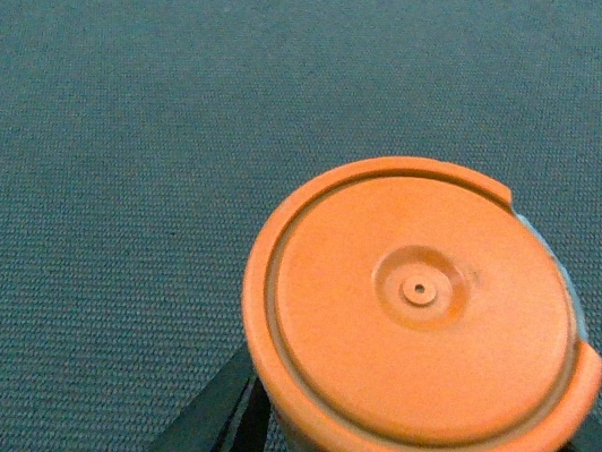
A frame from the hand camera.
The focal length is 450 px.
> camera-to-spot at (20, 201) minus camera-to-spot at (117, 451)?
It's 2.2 inches deeper.
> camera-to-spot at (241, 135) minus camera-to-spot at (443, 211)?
It's 5.0 inches deeper.
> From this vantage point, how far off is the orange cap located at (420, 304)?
It's about 2.5 inches away.
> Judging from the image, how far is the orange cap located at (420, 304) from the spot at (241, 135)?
About 5.8 inches, straight-line.
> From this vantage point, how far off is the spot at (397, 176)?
About 2.9 inches from the camera.
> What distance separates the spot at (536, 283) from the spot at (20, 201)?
About 7.1 inches, straight-line.
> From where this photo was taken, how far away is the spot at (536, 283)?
2.5 inches or so.
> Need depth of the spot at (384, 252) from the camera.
2.6 inches, roughly.
